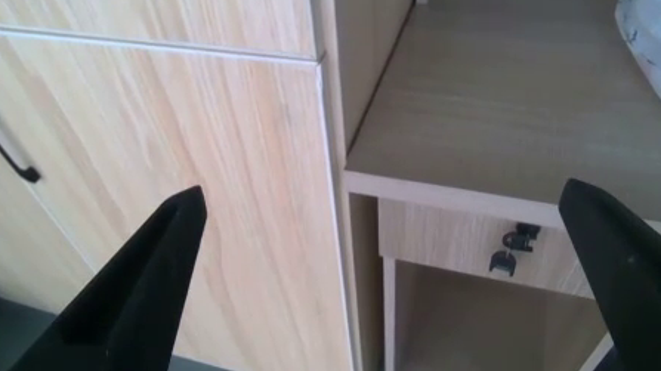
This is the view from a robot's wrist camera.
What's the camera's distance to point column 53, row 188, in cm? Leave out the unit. 61.9
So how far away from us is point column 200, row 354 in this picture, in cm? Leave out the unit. 91.3
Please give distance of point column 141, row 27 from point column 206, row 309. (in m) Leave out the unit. 0.481
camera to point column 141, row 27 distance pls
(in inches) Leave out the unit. 15.8
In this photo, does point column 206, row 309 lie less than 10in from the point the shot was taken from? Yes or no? No
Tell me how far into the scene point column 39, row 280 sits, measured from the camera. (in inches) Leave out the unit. 35.0
